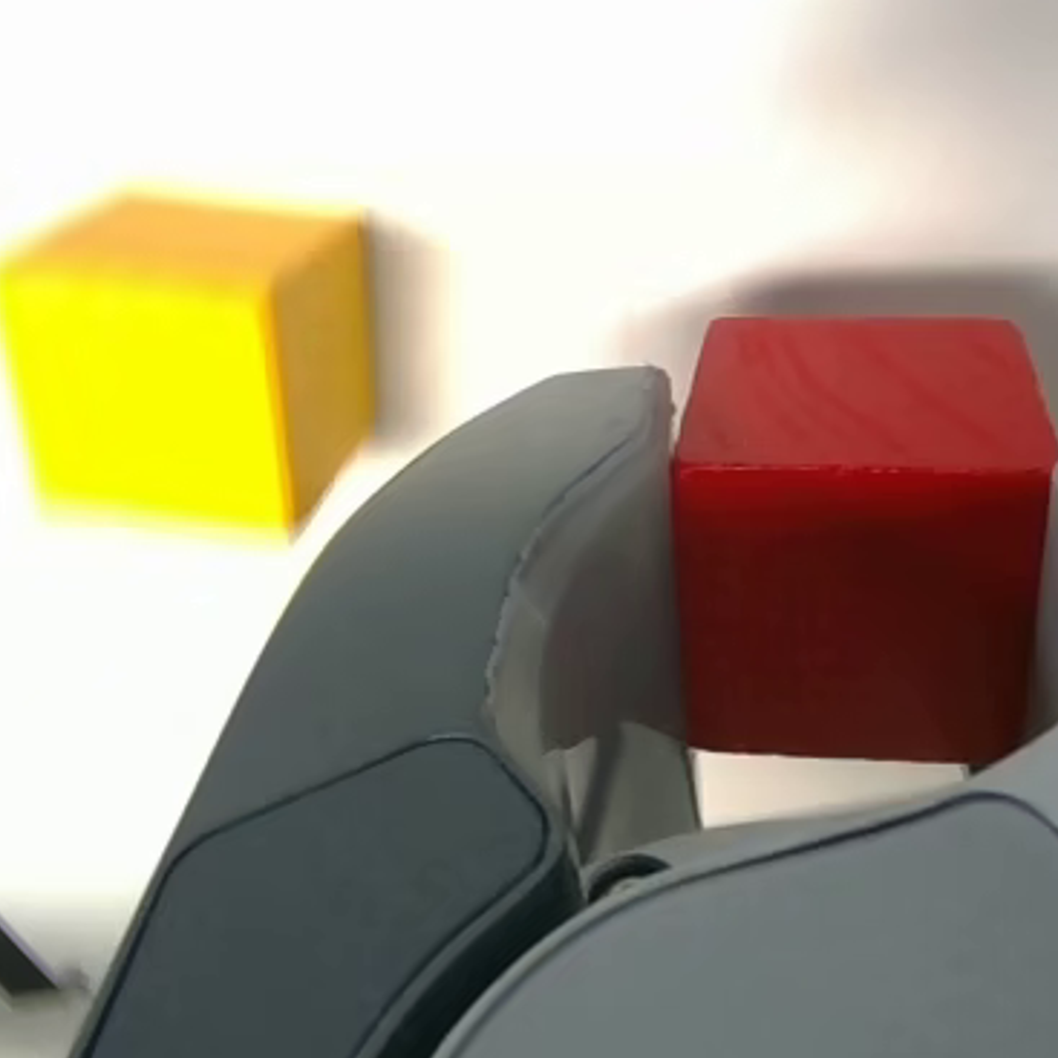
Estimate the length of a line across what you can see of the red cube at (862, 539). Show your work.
Real span ~ 5.3 cm
Edges: (852, 756), (873, 318)
Apparent span = sqrt((873 - 852)**2 + (756 - 318)**2) = 439 px
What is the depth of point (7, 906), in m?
0.289
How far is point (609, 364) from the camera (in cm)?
19.1
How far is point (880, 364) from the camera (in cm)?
13.0
